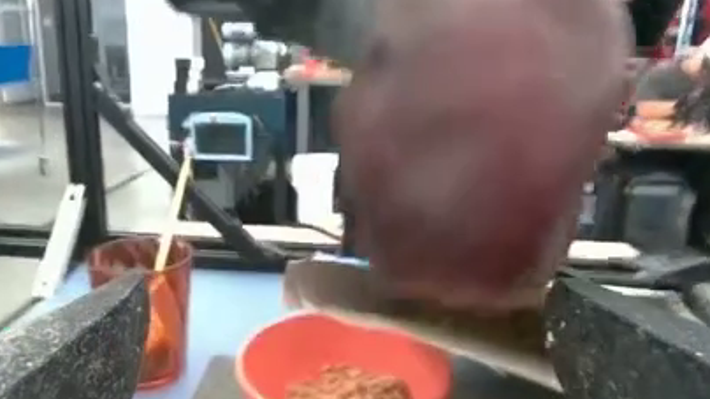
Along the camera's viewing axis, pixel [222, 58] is 281 cm out.
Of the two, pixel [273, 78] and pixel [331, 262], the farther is pixel [273, 78].
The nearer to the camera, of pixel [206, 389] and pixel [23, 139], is pixel [206, 389].
